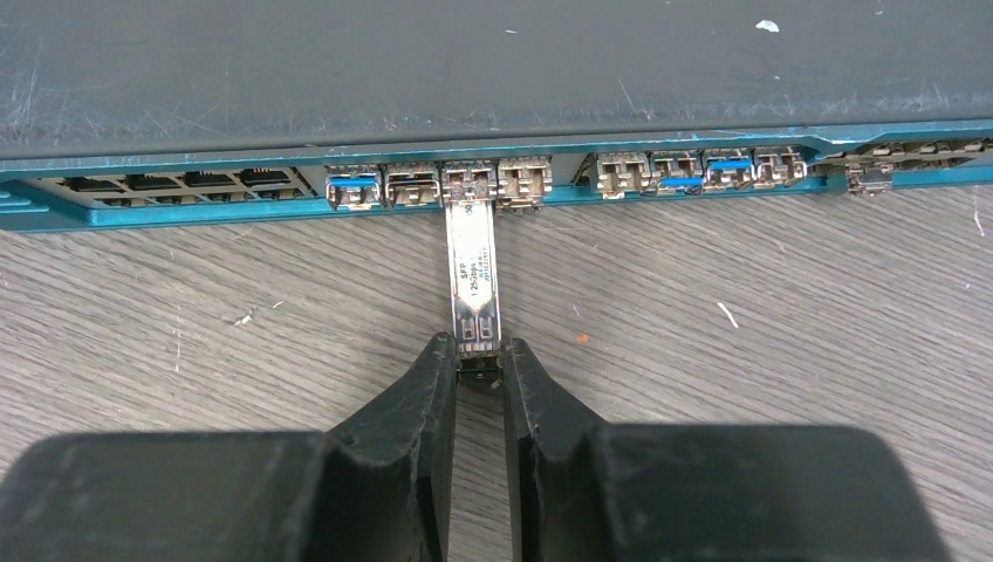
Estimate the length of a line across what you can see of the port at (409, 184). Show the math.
Actual size ≈ 1.5 cm
Endpoints: (385, 184), (439, 184)
Size in pixels = 439 − 385 = 54 px
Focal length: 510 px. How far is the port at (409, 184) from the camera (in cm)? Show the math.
Distance from the camera = focal length × actual size ÷ size in pixels = 510 × 1.5 ÷ 54 = 14.2 cm
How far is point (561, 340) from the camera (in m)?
0.156
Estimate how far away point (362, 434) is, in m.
0.078
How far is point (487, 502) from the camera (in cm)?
14.8
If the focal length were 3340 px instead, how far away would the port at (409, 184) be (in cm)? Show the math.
Distance from the camera = focal length × actual size ÷ size in pixels = 3340 × 1.5 ÷ 54 = 92.8 cm
